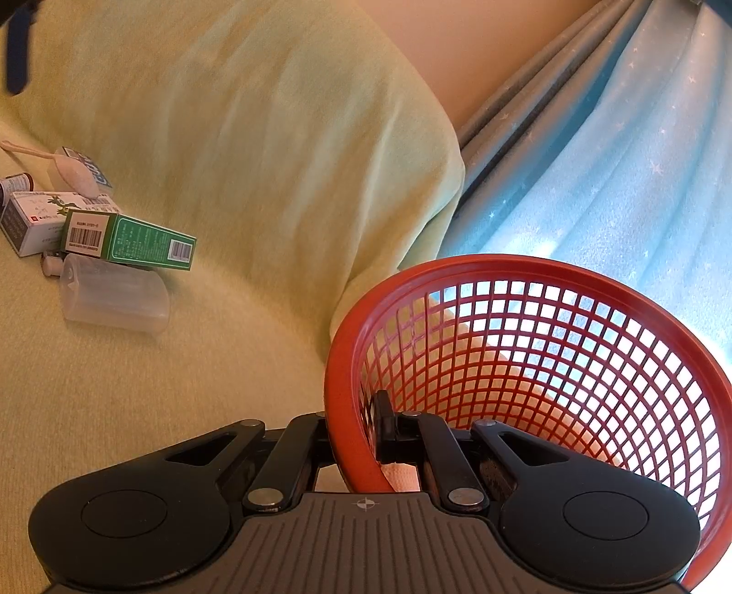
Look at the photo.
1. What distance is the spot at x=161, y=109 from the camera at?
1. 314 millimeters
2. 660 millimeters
1
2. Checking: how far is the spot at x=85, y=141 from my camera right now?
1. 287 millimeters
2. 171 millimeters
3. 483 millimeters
1
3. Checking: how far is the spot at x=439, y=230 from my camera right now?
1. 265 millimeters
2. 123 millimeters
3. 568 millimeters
3
